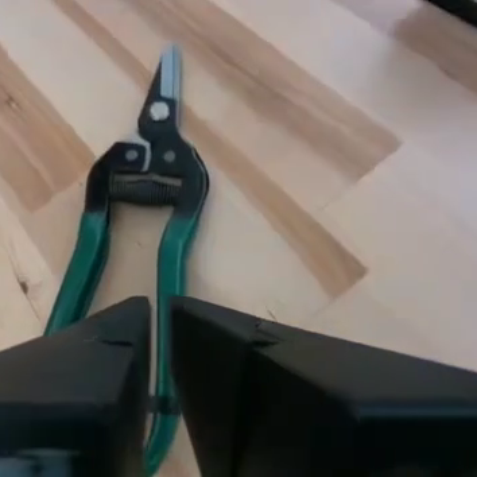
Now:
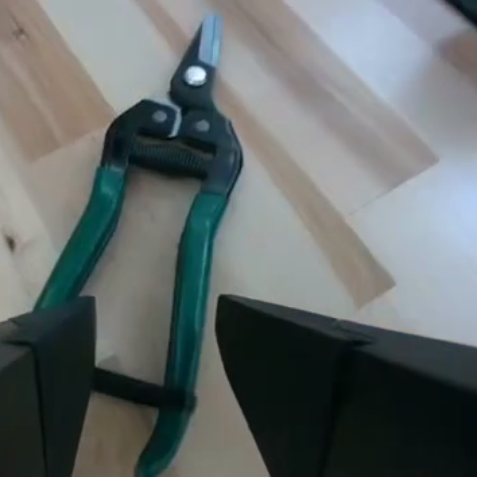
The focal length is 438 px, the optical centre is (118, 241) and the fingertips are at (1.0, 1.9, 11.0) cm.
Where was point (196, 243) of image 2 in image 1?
[169, 261]
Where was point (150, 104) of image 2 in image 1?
[122, 145]
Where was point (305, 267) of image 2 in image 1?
[279, 268]
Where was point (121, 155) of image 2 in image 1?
[101, 194]
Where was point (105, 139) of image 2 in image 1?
[87, 182]
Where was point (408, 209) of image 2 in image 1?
[376, 197]
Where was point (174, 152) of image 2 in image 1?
[148, 185]
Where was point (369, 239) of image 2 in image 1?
[339, 231]
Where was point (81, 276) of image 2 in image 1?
[82, 303]
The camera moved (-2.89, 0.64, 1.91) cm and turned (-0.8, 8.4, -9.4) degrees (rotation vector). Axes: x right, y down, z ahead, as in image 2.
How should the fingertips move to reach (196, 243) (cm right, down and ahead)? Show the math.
Same point in image 1: (169, 261)
Lens distortion: small
With the camera's turn undone = (169, 261) rotated by (0.8, -8.4, 9.4) degrees = (101, 258)
Parallax in x = 101 - 196 = -95 px
Pixels from centre = 101 - 118 = -17 px
Depth = (focal length * move right - pixels from centre * move ahead) / parallax = (438 * (-2.89) - (-17) * 1.91) / (-95) = (-1265.82 - (-32.47)) / (-95) = -1233.35 / (-95) = 13.0 cm
Right of the camera = (x - centre x) * depth / focal length = (196 - 118) * 13.0 / 438 = 2.3 cm
Down from the camera = (y - centre y) * depth / focal length = (243 - 241) * 13.0 / 438 = 0.1 cm
From the fingertips = (right, down, depth) - fingertips = (2.3, 0.1, 13.0) - (1.0, 1.9, 11.0) = (1.3, -1.8, 2.0) cm
Would the fingertips close on that exact spot? no
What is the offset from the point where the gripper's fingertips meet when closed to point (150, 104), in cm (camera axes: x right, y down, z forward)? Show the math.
Same point in image 1: (122, 145)
Lens distortion: small
With the camera's turn undone = (122, 145) rotated by (0.8, -8.4, 9.4) degrees = (74, 135)
Parallax in x = 74 - 150 = -76 px
Pixels from centre = 74 - 118 = -44 px
Depth = (focal length * move right - pixels from centre * move ahead) / parallax = (438 * (-2.89) - (-44) * 1.91) / (-76) = (-1265.82 - (-84.04)) / (-76) = -1181.78 / (-76) = 15.5 cm
Right of the camera = (x - centre x) * depth / focal length = (150 - 118) * 15.5 / 438 = 1.1 cm
Down from the camera = (y - centre y) * depth / focal length = (104 - 241) * 15.5 / 438 = -4.8 cm
From the fingertips = (right, down, depth) - fingertips = (1.1, -4.8, 15.5) - (1.0, 1.9, 11.0) = (0.1, -6.7, 4.5) cm
Would the fingertips close on that exact spot? no
